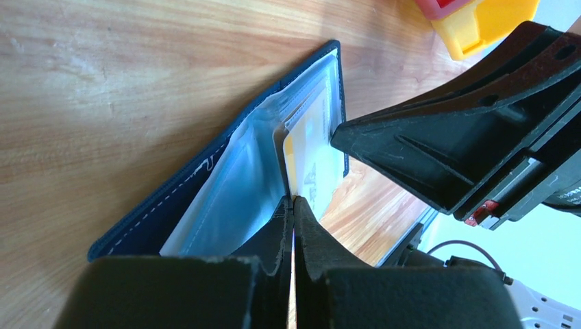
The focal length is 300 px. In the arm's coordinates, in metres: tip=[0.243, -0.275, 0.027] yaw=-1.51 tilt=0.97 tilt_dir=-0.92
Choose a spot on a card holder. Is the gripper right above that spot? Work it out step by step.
Card holder: at (138, 236)
Where the gripper would land: (261, 188)
Error right in the image ~ -0.069 m
Error up in the image ~ 0.012 m, after correcting for the viewing angle (in raw pixels, the point is below the landing spot)
Image right, in the arm's axes = (cos(yaw), sin(yaw)) = (cos(-1.51), sin(-1.51)) = (0.061, -0.998)
Image up, in the arm's axes = (-sin(yaw), cos(yaw)) = (0.998, 0.061)
Move = error right * image right + error up * image up = -0.069 * (0.061, -0.998) + 0.012 * (0.998, 0.061) = (0.008, 0.070) m
Target = tip + move = (0.243, -0.275) + (0.008, 0.070) = (0.251, -0.205) m
Length of the move = sqrt(0.008**2 + 0.070**2) = 0.070 m
Lined up (within 0.02 m)? 0.070 >= 0.02, so no
